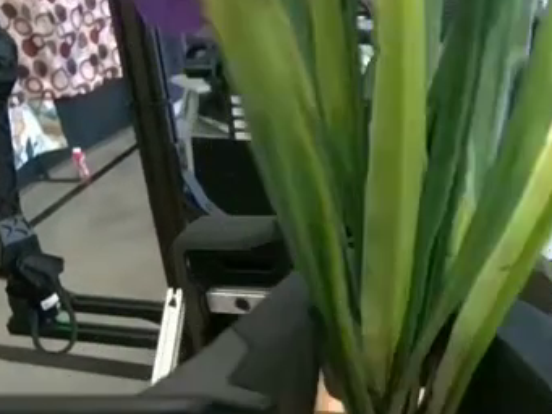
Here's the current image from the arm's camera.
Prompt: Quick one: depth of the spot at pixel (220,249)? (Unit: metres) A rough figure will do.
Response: 0.19

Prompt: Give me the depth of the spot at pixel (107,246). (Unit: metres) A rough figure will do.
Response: 2.64

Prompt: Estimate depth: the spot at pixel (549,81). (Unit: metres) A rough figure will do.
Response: 0.06

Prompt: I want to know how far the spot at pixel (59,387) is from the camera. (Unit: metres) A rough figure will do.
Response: 1.83

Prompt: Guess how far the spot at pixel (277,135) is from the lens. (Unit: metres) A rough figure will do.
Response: 0.08

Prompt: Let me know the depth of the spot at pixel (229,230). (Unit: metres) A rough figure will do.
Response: 0.20

